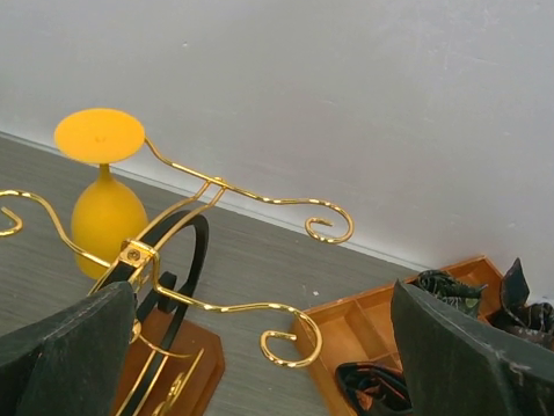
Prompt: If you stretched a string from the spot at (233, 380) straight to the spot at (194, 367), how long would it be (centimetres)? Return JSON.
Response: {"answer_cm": 8}

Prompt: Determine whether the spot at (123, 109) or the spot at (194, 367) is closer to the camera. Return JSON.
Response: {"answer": "spot at (194, 367)"}

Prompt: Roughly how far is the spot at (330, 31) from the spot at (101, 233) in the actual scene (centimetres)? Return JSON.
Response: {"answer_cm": 34}

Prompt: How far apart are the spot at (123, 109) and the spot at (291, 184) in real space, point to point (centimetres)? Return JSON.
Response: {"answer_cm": 28}

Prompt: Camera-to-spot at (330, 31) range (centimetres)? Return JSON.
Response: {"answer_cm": 55}

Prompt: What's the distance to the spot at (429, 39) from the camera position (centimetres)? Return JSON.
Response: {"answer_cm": 53}

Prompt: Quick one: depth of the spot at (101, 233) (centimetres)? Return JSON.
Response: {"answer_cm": 44}

